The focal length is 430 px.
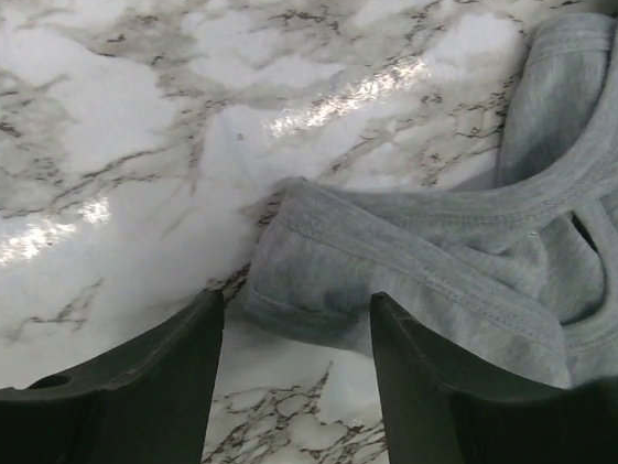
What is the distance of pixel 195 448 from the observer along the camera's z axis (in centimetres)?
11.2

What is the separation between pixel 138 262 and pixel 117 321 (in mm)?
22

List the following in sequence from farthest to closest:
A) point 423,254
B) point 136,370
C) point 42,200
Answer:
point 423,254 → point 42,200 → point 136,370

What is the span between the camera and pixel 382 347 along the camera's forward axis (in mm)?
121

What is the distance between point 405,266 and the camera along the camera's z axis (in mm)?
152

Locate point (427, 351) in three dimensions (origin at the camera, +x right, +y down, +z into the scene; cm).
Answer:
(2.5, 2.5, 9.0)

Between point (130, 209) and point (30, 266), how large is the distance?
3.6 centimetres

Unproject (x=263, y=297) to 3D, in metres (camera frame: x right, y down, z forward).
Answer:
(-0.015, 0.021, 0.140)

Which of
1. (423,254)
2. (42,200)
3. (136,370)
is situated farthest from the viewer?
(423,254)

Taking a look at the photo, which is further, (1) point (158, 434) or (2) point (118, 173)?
(2) point (118, 173)

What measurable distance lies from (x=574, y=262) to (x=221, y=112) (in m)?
0.147

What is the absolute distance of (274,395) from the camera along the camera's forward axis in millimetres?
167

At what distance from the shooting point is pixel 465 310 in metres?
0.158

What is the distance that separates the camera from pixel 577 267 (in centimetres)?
17.1

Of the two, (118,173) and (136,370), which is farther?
(118,173)

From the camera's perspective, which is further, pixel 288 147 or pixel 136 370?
pixel 288 147

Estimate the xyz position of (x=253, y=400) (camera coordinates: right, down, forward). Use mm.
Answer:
(-21, 65, 165)

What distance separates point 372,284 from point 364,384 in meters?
0.052

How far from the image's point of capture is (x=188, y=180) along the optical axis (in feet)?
0.471

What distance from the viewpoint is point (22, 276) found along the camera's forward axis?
0.136 metres

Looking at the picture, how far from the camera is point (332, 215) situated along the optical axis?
0.452 feet

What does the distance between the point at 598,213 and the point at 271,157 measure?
13.2cm

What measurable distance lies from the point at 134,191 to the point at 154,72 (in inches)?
1.48
